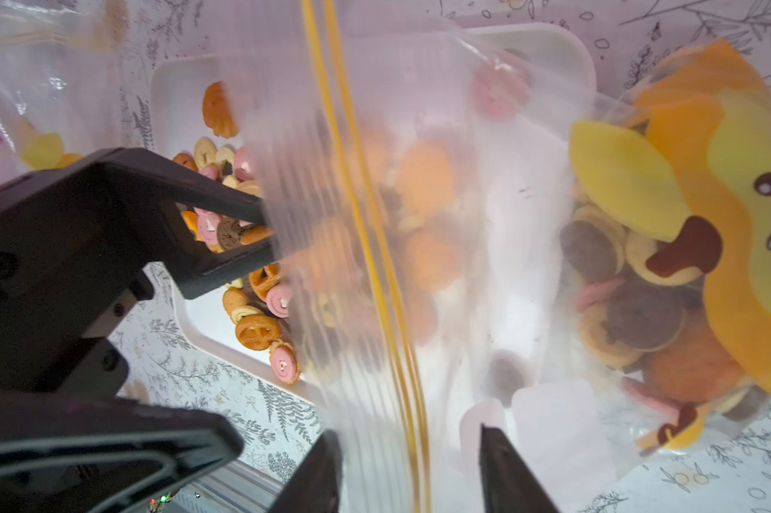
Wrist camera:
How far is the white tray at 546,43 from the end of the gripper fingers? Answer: 0.191 m in a straight line.
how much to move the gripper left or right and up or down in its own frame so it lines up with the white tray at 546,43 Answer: Shift 0.071 m to the right and 0.111 m up.
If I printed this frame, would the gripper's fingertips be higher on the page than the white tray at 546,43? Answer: No.
